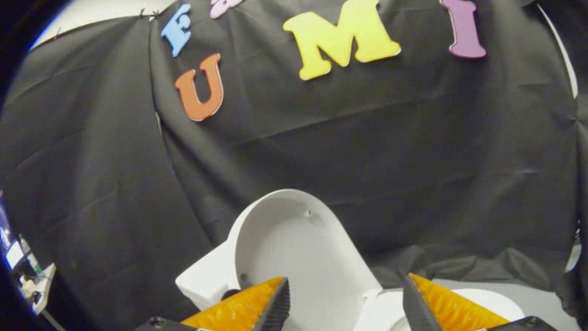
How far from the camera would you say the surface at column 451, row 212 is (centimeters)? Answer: 82.5 cm
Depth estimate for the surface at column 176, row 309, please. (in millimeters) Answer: 1012 mm
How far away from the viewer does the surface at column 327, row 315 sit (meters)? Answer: 0.421 m
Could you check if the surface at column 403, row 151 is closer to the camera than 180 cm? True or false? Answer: true
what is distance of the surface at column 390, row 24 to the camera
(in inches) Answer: 27.6 in
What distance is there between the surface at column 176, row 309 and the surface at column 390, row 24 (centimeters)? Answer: 187.3 cm
